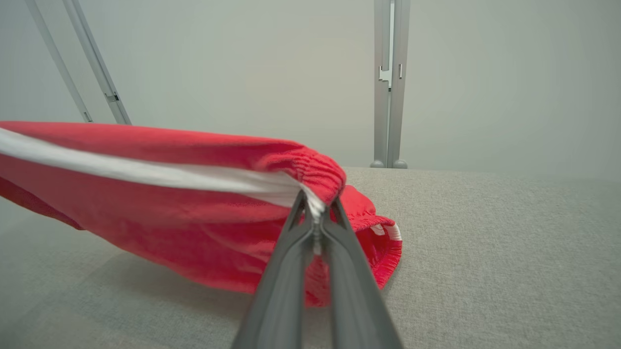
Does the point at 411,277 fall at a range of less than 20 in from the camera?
yep

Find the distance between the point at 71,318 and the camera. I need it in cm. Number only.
23.0

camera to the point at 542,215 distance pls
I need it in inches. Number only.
11.1

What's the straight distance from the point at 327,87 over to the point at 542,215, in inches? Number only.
21.3

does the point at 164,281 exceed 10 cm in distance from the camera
yep

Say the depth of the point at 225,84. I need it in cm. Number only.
76.8

